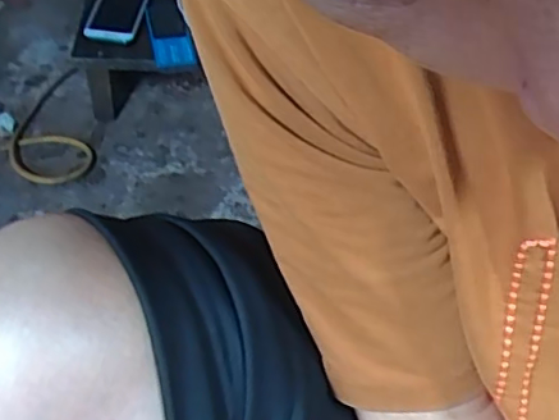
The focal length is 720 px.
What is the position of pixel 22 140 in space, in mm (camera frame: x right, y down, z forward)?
(-335, -91, 944)

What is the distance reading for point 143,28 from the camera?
3.061 ft

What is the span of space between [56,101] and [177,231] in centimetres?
77.5

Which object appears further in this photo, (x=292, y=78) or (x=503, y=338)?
(x=503, y=338)

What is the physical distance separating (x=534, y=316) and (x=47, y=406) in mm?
166

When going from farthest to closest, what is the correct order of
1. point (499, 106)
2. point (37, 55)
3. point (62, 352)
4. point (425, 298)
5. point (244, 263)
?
1. point (37, 55)
2. point (244, 263)
3. point (425, 298)
4. point (62, 352)
5. point (499, 106)

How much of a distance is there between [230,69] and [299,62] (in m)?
0.026

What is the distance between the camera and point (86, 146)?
95.4 centimetres

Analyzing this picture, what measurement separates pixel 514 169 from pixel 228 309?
125 millimetres

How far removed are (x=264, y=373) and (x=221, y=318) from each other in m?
0.027

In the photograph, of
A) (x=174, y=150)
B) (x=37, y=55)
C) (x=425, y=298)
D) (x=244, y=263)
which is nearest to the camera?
(x=425, y=298)

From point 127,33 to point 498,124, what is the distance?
0.779 m

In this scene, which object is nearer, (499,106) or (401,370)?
(499,106)

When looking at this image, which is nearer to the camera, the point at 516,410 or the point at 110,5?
the point at 516,410

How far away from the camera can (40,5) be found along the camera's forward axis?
1.162 metres

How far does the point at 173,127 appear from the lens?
98.8 centimetres

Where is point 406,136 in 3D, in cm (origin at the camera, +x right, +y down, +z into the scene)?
(3.9, -2.3, 21.9)

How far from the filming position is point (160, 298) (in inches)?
10.42

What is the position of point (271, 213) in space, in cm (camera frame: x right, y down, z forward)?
(-0.3, 0.1, 27.4)

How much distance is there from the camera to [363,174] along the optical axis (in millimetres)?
235

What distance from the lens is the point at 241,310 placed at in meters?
0.282

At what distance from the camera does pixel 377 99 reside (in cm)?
21.3

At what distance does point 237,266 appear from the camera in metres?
0.300
